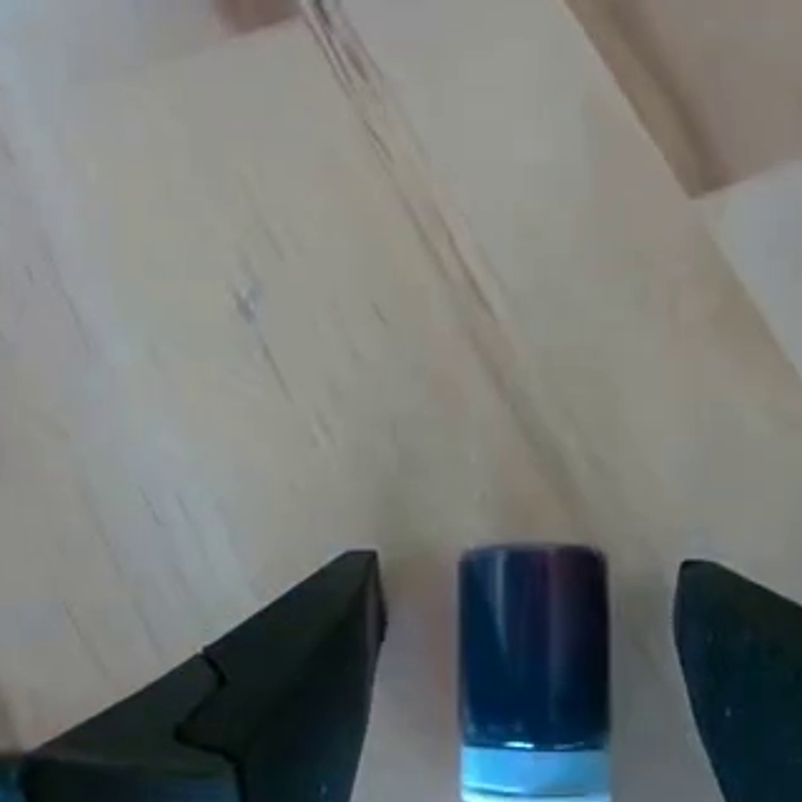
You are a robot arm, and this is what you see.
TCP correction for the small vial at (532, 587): left: 0.2 cm, up: 0.8 cm
